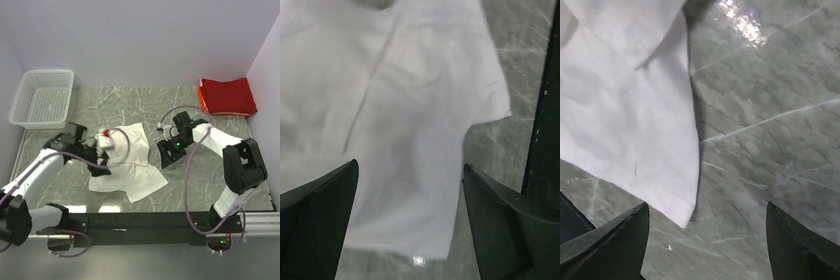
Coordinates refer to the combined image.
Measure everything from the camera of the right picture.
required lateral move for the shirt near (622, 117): Left.
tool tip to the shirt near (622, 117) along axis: 8 centimetres.
